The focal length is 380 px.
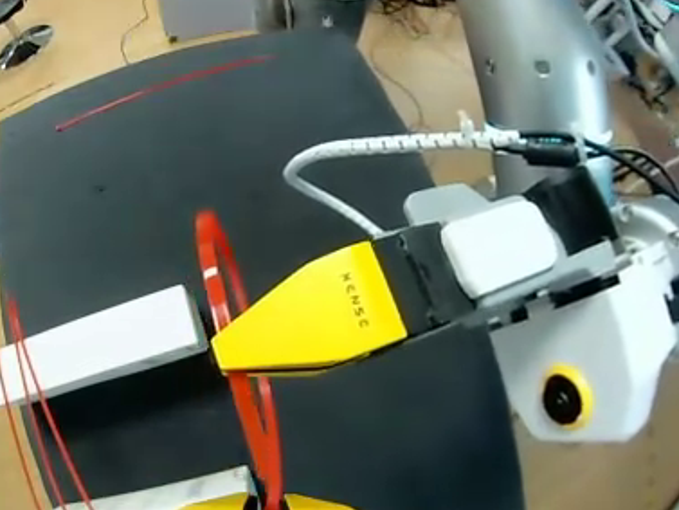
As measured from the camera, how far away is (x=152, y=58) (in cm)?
57.5

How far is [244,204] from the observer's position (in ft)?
1.702

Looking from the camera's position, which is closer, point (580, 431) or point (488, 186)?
point (580, 431)

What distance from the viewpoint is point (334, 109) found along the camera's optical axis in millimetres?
603

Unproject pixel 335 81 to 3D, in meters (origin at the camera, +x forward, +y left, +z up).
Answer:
(0.625, -0.005, 0.306)

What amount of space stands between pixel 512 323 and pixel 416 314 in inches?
3.48

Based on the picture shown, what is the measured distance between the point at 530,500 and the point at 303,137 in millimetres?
1624

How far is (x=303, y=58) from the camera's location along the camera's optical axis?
24.84 inches

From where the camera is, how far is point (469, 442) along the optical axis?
489 mm

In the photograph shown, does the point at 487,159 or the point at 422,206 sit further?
the point at 487,159

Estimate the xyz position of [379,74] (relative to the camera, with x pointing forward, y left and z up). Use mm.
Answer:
(1733, -222, 893)

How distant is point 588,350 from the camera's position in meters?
0.119

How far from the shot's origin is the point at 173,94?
0.556 meters

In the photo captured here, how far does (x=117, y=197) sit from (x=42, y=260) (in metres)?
0.147

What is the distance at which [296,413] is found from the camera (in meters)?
0.450

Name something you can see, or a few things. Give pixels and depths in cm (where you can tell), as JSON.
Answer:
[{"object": "thin red tape strap", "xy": [251, 409]}, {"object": "mat", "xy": [166, 83], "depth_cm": 56.1}]

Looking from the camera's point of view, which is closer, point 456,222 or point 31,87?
point 456,222

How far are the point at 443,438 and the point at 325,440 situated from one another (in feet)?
0.572
